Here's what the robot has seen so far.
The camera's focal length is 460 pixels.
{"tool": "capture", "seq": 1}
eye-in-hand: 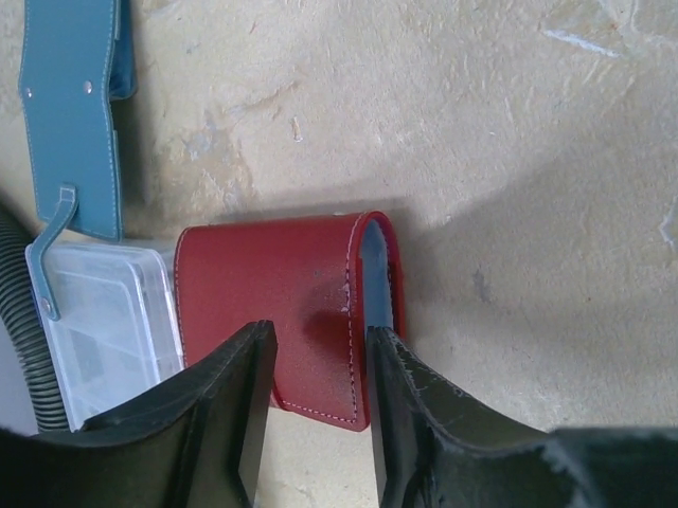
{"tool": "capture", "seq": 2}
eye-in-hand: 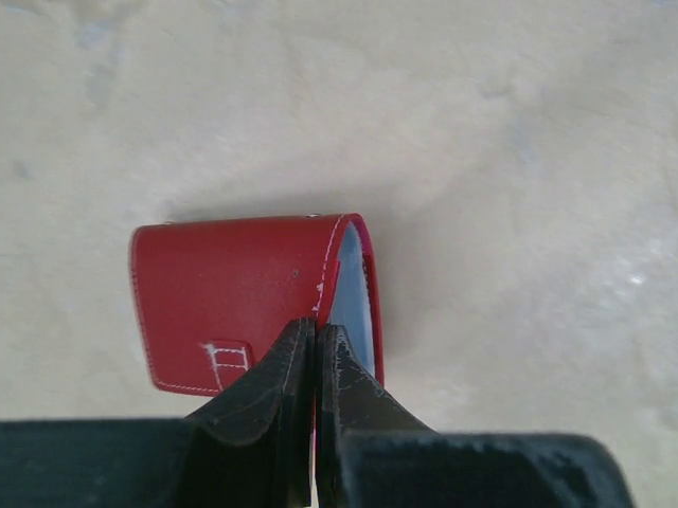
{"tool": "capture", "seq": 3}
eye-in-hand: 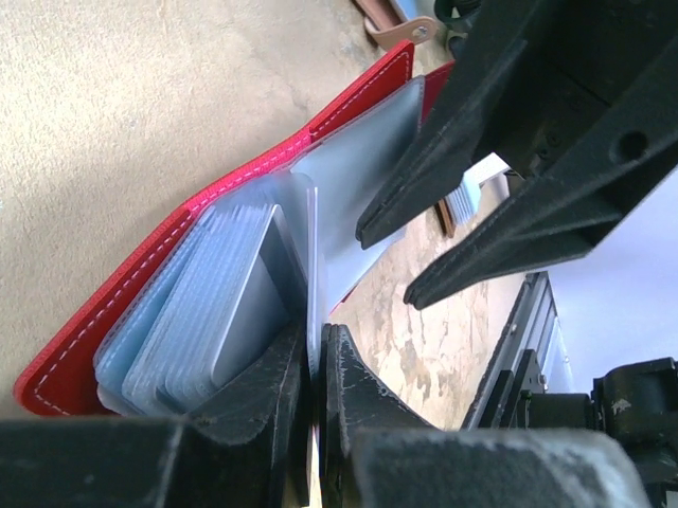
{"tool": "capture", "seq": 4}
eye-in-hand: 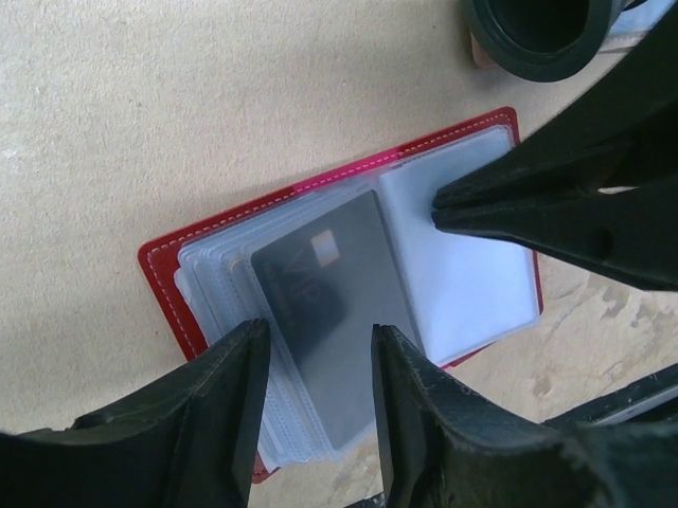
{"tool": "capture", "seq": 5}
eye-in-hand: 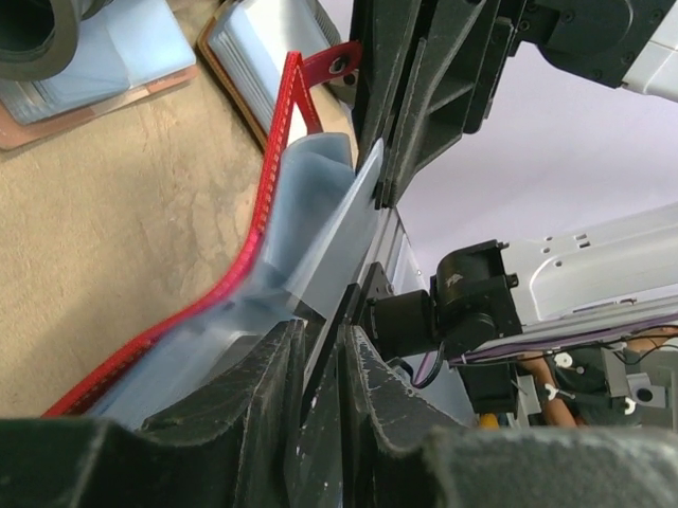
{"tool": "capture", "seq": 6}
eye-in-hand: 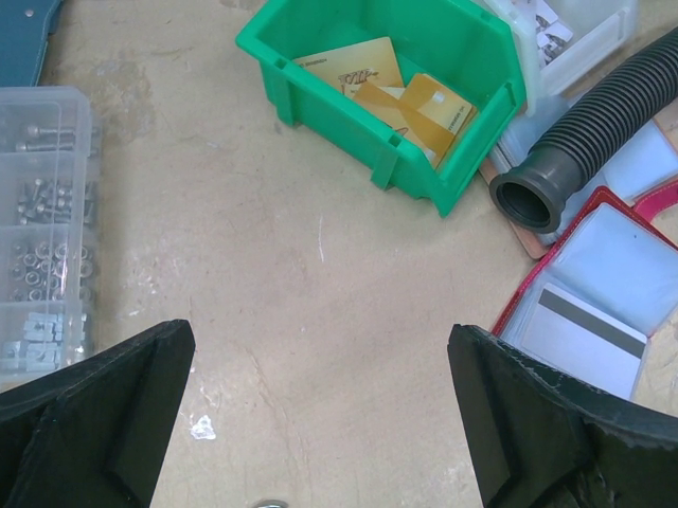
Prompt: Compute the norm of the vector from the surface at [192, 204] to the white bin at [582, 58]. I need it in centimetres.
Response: 32.2

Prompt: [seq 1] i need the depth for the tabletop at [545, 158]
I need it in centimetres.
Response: 12.7

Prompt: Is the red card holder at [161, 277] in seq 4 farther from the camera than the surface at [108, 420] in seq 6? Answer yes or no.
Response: yes

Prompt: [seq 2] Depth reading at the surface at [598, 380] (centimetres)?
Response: 19.1

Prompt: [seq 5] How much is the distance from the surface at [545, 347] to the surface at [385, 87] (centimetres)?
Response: 69.3

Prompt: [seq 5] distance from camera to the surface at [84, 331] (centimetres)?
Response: 18.5

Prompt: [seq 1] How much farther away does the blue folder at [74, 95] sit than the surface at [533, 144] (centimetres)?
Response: 11.3

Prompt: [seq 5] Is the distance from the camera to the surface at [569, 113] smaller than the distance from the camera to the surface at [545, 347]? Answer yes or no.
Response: yes

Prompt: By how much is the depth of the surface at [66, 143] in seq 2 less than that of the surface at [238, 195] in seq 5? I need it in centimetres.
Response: 10.3

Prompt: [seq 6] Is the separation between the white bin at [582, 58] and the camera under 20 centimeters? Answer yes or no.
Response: no

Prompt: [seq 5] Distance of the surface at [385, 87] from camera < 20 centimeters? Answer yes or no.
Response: yes

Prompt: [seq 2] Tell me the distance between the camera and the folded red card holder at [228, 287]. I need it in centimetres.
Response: 16.3

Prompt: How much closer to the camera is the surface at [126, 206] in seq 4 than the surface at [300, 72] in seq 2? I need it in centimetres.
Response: 4.4

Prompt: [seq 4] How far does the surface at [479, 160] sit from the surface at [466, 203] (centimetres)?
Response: 3.3

